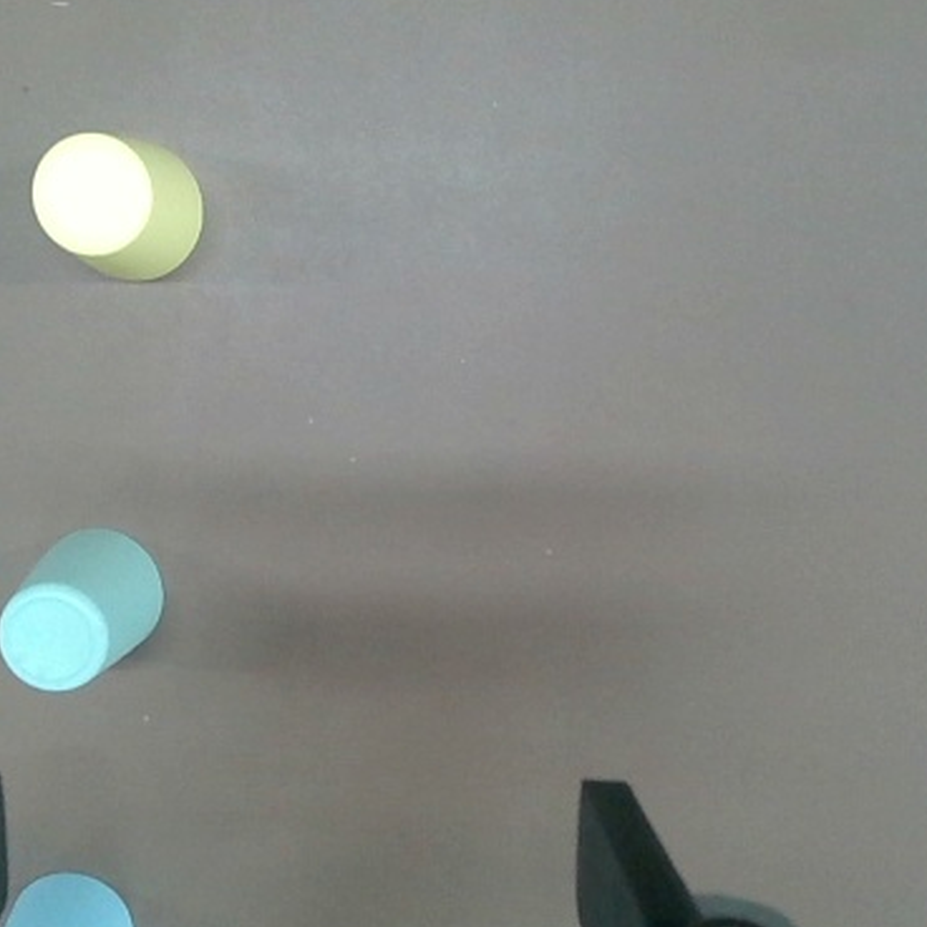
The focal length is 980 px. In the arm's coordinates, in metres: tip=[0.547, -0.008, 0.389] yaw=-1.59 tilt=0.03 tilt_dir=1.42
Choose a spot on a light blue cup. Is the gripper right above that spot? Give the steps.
Light blue cup: pixel (89, 605)
Going straight down, the gripper lands at: (358, 474)
Gap right in the image ≈ -0.132 m
Gap up in the image ≈ -0.054 m
Image right, in the arm's axes = (cos(yaw), sin(yaw)) = (cos(-1.59), sin(-1.59)) = (-0.019, -1.000)
Image up, in the arm's axes = (-sin(yaw), cos(yaw)) = (1.000, -0.019)
Move = gap right × image right + gap up × image up = -0.132 × (-0.019, -1.000) + (-0.054) × (1.000, -0.019) = (-0.051, 0.133) m
New position = tip + move = (0.547, -0.008) + (-0.051, 0.133) = (0.496, 0.125) m
Length of the move = √((-0.051)² + 0.133²) = 0.142 m
Lined up (within 0.02 m)? 0.142 ≥ 0.02, so no
